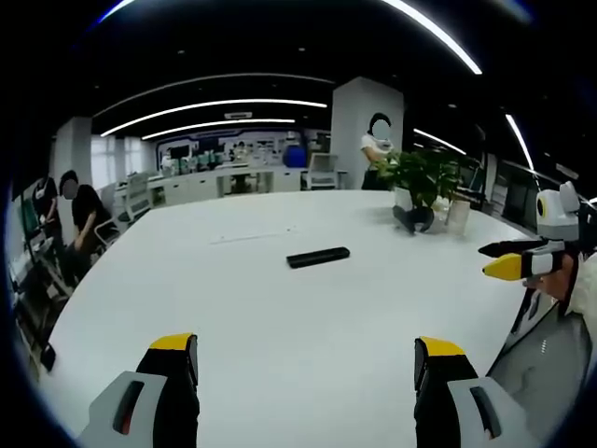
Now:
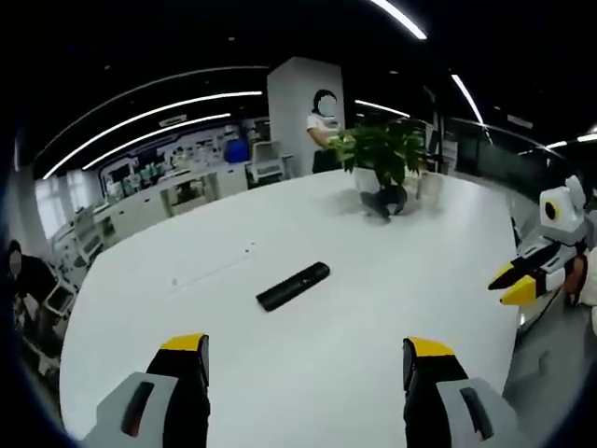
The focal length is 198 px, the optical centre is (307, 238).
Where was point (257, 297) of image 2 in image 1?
[288, 257]
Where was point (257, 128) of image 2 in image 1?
[319, 140]
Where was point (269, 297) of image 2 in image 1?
[297, 259]
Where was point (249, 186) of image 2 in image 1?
[301, 189]
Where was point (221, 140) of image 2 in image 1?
[282, 144]
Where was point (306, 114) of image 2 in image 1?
[362, 133]
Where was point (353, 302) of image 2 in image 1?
[361, 279]
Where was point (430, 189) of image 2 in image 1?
[457, 217]
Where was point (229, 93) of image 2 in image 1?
[295, 101]
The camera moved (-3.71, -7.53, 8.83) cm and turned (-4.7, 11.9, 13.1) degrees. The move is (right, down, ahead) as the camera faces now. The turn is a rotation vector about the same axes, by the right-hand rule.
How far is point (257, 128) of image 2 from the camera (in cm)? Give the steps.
In image 1: (319, 140)
Lens distortion: too large to triangulate
Depth by eye ~ 444.0 cm
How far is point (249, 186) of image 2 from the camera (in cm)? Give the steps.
In image 1: (301, 189)
Lens distortion: small
Without the rotation = (301, 189) rotated by (4.7, -11.9, -13.1) degrees = (245, 177)
Disparity in y = 177 - 186 = -9 px, too small to triangulate
Depth by eye ~ 246.4 cm
